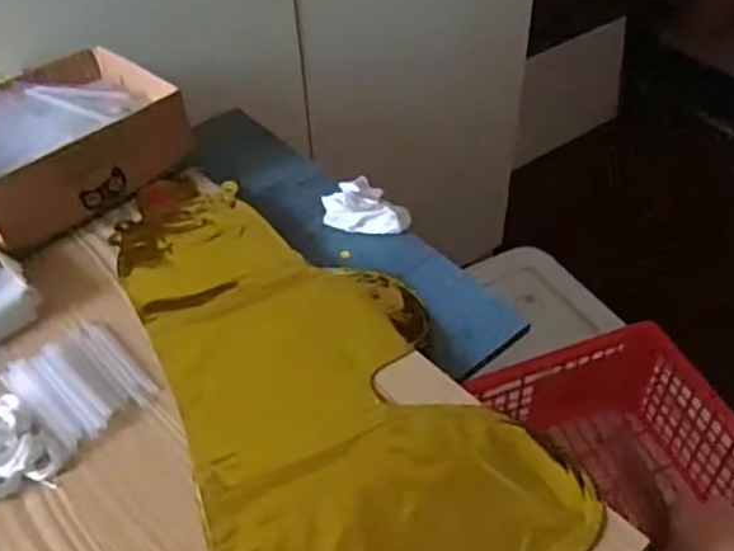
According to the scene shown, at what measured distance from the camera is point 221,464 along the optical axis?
467mm

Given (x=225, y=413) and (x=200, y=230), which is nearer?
(x=225, y=413)

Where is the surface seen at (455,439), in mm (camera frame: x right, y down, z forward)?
(56, 105, 473)

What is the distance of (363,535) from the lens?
431mm

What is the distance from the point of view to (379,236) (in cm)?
64.3

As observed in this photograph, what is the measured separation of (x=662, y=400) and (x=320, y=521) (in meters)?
0.581

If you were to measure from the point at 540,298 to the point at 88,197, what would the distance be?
2.421 ft

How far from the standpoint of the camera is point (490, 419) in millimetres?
481

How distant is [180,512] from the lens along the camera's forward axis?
447mm

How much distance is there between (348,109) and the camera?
3.691ft

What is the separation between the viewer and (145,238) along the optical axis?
62.9 centimetres

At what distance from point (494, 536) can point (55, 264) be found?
15.66 inches

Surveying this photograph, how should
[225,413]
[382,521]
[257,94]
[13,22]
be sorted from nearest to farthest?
[382,521], [225,413], [13,22], [257,94]

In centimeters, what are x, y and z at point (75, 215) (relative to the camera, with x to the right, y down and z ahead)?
(-23.5, -4.9, 62.8)

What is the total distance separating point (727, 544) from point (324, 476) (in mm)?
259

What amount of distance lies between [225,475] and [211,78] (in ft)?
2.450

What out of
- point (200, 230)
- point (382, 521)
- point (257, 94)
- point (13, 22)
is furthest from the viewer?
point (257, 94)

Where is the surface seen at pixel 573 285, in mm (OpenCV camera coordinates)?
(320, 15, 1145)

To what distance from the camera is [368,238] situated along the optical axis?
643mm

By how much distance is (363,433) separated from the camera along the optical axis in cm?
48.4

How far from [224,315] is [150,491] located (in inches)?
5.92

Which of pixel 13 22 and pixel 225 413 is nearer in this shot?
pixel 225 413

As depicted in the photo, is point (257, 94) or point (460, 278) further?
point (257, 94)
